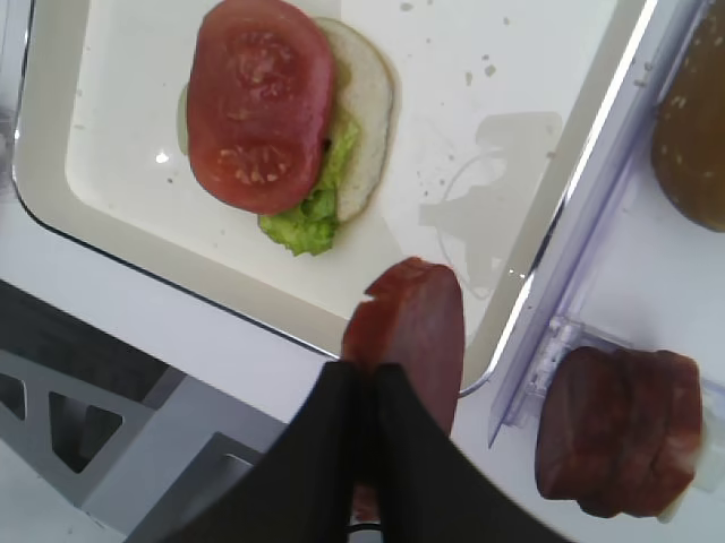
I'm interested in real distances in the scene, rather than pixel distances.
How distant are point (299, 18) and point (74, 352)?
110.6cm

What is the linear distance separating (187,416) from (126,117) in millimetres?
358

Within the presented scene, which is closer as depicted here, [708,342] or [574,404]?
[574,404]

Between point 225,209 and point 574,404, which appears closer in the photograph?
point 574,404

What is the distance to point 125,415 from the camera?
51.6 centimetres

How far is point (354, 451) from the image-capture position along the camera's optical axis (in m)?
0.095

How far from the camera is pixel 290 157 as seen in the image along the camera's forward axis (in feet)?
0.742

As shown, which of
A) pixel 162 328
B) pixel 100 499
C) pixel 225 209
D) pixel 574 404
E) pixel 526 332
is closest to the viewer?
pixel 574 404

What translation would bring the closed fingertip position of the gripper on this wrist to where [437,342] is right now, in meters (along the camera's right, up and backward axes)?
(0.019, 0.010, -0.026)

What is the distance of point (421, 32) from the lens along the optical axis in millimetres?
231

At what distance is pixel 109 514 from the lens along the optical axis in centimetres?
45.0

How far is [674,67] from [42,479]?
485 mm

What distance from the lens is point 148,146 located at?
0.922 feet

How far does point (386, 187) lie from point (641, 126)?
105 mm

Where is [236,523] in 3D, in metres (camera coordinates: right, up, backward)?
(-0.015, -0.031, -0.064)

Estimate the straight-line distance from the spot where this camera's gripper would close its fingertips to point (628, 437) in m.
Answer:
0.115

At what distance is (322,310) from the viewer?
0.892 feet

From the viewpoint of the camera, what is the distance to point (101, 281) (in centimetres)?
31.0

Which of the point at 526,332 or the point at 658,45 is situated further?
the point at 526,332

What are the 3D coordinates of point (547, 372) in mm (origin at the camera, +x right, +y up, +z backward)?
(79, -52, -242)

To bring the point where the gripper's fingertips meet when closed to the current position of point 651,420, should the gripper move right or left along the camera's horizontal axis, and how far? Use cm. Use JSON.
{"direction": "right", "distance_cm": 9.5}

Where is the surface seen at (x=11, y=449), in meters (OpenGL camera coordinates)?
(-0.257, -0.142, -0.405)

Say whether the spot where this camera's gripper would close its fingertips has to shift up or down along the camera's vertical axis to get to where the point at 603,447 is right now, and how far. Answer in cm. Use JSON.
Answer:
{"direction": "down", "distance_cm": 3.4}

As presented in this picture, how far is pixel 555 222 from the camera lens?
0.696 feet

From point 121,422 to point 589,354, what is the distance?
0.449 m

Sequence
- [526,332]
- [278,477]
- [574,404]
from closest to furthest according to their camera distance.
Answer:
[278,477]
[574,404]
[526,332]

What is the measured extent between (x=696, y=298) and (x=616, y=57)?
3.98 inches
